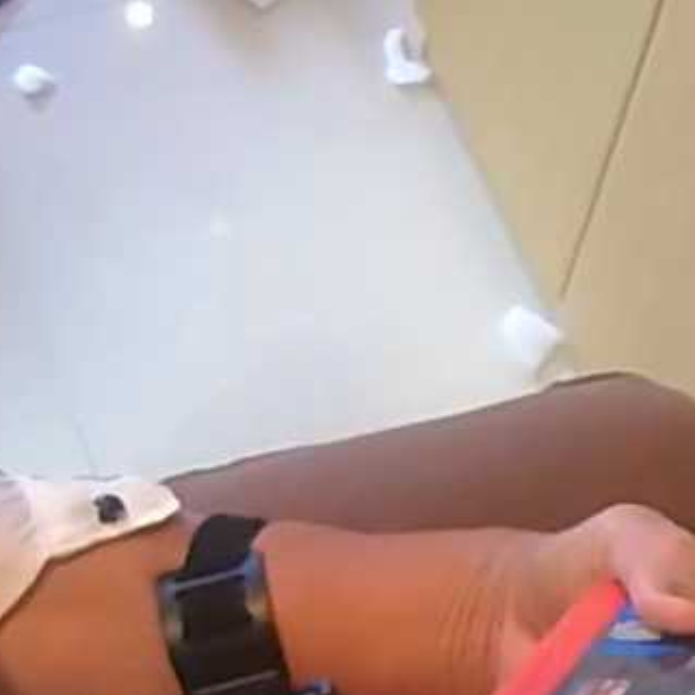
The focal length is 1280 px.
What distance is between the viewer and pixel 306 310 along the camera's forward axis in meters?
1.261

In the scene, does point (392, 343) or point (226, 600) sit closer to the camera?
point (226, 600)

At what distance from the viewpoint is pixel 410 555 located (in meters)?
0.422

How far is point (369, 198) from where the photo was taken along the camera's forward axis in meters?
1.300

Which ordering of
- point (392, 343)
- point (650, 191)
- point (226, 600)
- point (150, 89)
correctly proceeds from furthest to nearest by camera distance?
point (150, 89) > point (392, 343) > point (650, 191) > point (226, 600)

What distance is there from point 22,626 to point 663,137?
619 millimetres

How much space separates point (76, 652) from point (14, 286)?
91.1cm

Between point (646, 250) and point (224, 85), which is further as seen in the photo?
point (224, 85)

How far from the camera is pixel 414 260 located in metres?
1.259

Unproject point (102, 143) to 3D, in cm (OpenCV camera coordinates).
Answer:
(-25.0, -20.6, 133.0)

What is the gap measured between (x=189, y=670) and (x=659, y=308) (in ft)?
1.948

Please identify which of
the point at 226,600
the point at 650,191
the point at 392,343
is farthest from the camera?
the point at 392,343

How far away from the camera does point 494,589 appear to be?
15.91 inches

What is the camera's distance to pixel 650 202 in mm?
919

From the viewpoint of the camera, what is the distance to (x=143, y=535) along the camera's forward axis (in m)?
0.424

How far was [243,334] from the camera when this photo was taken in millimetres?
1266

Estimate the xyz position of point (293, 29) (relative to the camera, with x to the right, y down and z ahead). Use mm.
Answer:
(-58, -339, 1399)

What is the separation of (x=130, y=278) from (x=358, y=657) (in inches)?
36.27

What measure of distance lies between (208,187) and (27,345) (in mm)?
243

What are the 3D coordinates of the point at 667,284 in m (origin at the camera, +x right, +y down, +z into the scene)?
(0.226, -0.044, 0.898)

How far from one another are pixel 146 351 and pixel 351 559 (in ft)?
2.833

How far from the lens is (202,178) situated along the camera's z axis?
4.340 ft

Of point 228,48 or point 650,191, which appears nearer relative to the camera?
point 650,191
